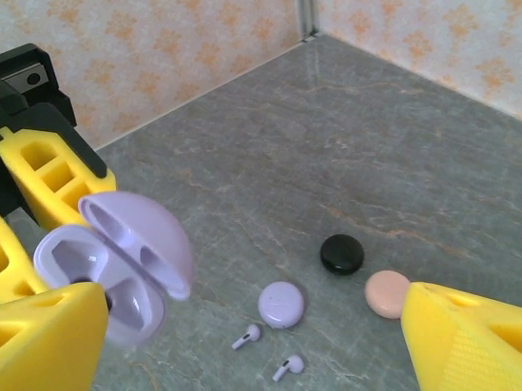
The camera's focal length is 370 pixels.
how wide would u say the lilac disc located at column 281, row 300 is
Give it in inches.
1.9in
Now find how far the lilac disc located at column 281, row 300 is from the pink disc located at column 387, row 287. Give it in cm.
11.0cm
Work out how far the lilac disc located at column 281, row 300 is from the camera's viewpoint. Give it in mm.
393mm
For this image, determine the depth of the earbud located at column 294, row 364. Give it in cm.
35.4cm
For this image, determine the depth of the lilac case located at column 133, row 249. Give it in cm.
12.3cm
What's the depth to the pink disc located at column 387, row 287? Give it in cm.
38.2cm
